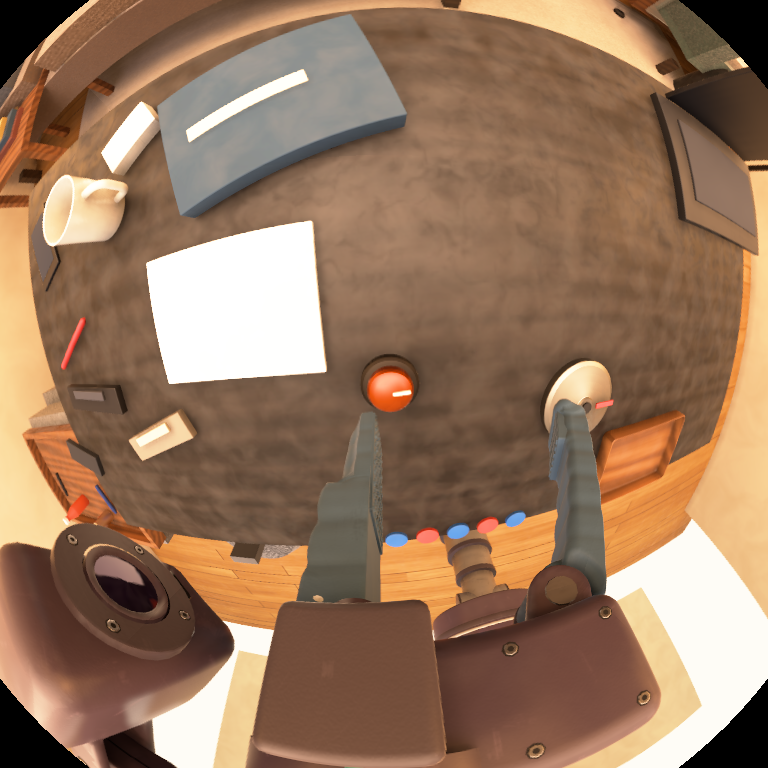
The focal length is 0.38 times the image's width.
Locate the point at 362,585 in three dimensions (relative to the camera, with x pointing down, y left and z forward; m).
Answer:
(0.062, 0.007, 0.075)

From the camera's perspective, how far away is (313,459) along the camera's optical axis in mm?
361

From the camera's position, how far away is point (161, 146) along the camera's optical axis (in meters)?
0.199

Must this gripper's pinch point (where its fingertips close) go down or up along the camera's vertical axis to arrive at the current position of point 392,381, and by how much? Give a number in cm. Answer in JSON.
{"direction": "up", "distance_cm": 3.7}

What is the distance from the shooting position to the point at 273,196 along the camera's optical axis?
0.799 feet

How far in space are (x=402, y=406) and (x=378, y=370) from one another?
0.146ft

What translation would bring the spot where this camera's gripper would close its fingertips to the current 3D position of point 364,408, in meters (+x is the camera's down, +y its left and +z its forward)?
(-0.006, 0.019, 0.134)

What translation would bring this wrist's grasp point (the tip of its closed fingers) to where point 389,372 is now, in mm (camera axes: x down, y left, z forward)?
(-46, -8, 85)

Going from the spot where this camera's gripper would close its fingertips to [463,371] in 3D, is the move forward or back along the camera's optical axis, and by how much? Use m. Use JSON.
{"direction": "forward", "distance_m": 0.119}

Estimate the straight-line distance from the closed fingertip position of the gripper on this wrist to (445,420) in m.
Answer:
0.162

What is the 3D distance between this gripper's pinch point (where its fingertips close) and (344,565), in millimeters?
121

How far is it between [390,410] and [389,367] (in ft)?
0.146

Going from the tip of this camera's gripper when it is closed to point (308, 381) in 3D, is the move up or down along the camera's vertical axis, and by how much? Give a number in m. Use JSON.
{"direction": "up", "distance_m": 0.037}

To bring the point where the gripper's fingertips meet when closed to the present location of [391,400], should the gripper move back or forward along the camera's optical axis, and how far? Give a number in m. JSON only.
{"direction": "forward", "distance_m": 0.092}

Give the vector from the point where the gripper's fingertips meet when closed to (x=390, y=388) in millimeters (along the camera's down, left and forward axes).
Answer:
(-30, -9, 87)

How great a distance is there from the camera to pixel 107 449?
36.2 cm

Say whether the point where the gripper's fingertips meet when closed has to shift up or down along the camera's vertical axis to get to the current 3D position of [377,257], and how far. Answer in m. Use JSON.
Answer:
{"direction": "up", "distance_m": 0.161}

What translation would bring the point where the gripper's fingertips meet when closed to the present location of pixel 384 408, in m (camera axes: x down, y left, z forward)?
(-0.009, -0.004, 0.097)

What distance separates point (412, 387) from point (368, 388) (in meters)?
0.045

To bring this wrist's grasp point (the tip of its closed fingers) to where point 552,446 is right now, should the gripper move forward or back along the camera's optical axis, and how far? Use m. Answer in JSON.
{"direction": "back", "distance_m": 0.044}
